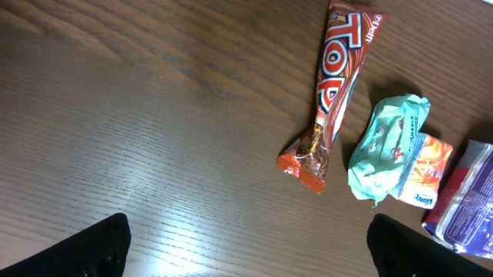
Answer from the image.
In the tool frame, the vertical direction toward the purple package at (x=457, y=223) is down.
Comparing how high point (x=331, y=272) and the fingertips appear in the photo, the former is lower.
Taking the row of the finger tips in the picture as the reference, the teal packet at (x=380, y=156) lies above it.
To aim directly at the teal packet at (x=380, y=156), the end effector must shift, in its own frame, down.
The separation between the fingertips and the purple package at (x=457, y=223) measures 29 centimetres.
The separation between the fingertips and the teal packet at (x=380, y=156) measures 20 centimetres.
